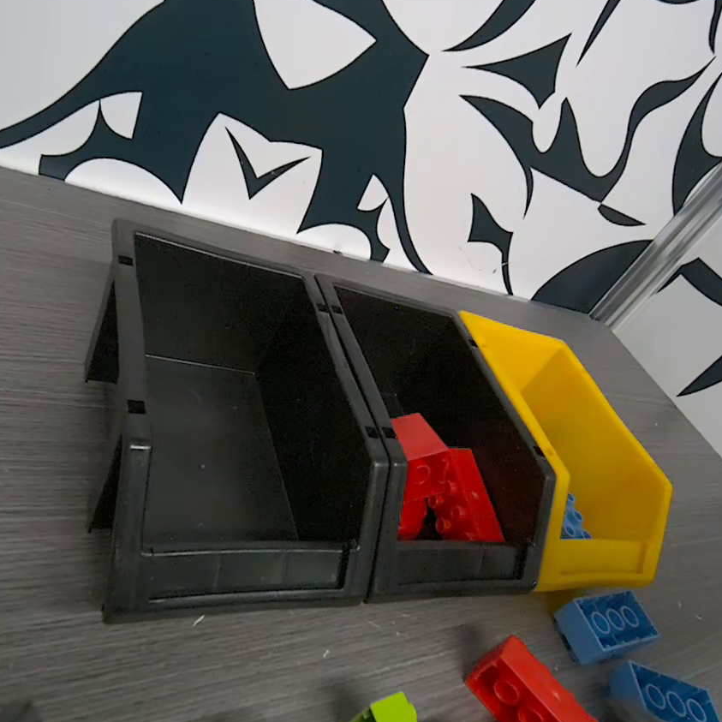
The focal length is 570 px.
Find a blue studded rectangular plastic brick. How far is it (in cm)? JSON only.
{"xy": [605, 627], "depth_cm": 35.1}
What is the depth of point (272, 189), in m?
0.563
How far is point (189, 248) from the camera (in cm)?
32.9
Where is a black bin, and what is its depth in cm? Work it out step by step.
Location: (239, 505)
Endpoints: (234, 259), (241, 608)
Apparent size = sqrt((241 - 234)^2 + (608 - 259)^2) = 349 px
True size ≈ 19.2 cm
Distance from the camera = focal length * true size / apparent size = 570 * 19.2 / 349 = 31.4 cm
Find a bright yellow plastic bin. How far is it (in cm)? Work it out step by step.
Location: (616, 484)
Endpoints: (548, 337), (617, 586)
Apparent size = sqrt((617 - 548)^2 + (586 - 337)^2) = 258 px
True size ≈ 19.3 cm
Distance from the camera = focal length * true size / apparent size = 570 * 19.3 / 258 = 42.6 cm
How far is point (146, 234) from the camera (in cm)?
31.1
